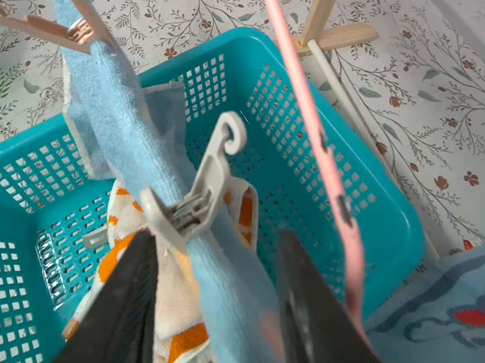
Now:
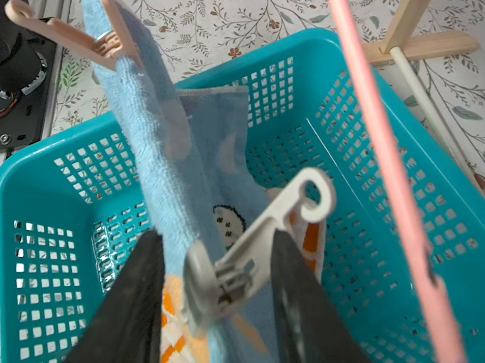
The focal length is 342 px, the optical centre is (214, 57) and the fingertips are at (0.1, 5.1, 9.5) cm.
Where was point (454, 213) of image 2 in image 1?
[357, 176]
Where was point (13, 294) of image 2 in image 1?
out of view
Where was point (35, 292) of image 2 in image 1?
out of view
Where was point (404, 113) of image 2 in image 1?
[319, 97]
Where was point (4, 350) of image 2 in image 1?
out of view
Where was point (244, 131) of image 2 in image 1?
[183, 125]
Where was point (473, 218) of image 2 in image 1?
[370, 177]
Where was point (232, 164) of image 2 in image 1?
[174, 154]
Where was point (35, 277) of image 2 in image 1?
out of view
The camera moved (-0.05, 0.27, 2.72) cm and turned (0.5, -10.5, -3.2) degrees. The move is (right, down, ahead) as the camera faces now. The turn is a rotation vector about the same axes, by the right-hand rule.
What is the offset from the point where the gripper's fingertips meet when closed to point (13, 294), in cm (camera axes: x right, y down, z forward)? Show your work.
In image 1: out of view, so can't triangulate
Depth ~ 25.1 cm
Right of the camera ~ -14.8 cm
Down from the camera ~ 16.3 cm
From the fingertips = (right, down, depth) - fingertips = (-14.8, 16.3, 25.1) - (0.1, 5.1, 9.5) = (-14.9, 11.2, 15.6) cm
Would the fingertips close on that exact spot? no
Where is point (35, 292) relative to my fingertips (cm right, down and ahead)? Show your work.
In image 1: out of view, so can't triangulate
Depth ~ 27.0 cm
Right of the camera ~ -14.2 cm
Down from the camera ~ 17.4 cm
From the fingertips = (right, down, depth) - fingertips = (-14.2, 17.4, 27.0) - (0.1, 5.1, 9.5) = (-14.3, 12.3, 17.5) cm
Would the fingertips close on that exact spot? no
